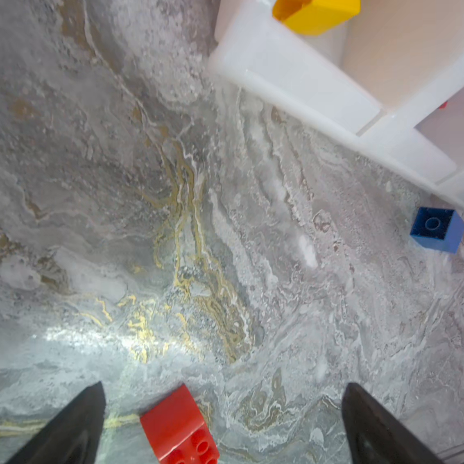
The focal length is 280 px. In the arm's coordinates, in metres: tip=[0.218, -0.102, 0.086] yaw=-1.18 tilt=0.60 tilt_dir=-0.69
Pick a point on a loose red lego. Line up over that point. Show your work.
Loose red lego: at (179, 430)
Going straight down, the gripper lands at: (150, 311)
Gap right in the picture ≈ 0.009 m
Gap up in the picture ≈ -0.067 m
Picture right, in the arm's axes = (cos(yaw), sin(yaw)) = (cos(-1.18), sin(-1.18)) = (0.381, -0.925)
Picture up, in the arm's axes = (-sin(yaw), cos(yaw)) = (0.925, 0.381)
Move = gap right · picture right + gap up · picture up = 0.009 · (0.381, -0.925) + (-0.067) · (0.925, 0.381) = (-0.059, -0.034) m
Target = tip + move = (0.218, -0.102) + (-0.059, -0.034) = (0.159, -0.136) m
Distance to move = √((-0.059)² + (-0.034)²) = 0.068 m
Lined up already (within 0.02 m)? 0.068 ≥ 0.02, so no
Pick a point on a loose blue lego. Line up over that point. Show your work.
Loose blue lego: at (437, 230)
Going straight down, the gripper lands at: (150, 311)
Gap right in the picture ≈ 0.292 m
Gap up in the picture ≈ 0.023 m
Picture right, in the arm's axes = (cos(yaw), sin(yaw)) = (cos(-1.18), sin(-1.18)) = (0.381, -0.925)
Picture up, in the arm's axes = (-sin(yaw), cos(yaw)) = (0.925, 0.381)
Move = gap right · picture right + gap up · picture up = 0.292 · (0.381, -0.925) + 0.023 · (0.925, 0.381) = (0.133, -0.261) m
Target = tip + move = (0.218, -0.102) + (0.133, -0.261) = (0.351, -0.363) m
Distance to move = √(0.133² + (-0.261)²) = 0.293 m
Lined up already (within 0.02 m)? 0.293 ≥ 0.02, so no
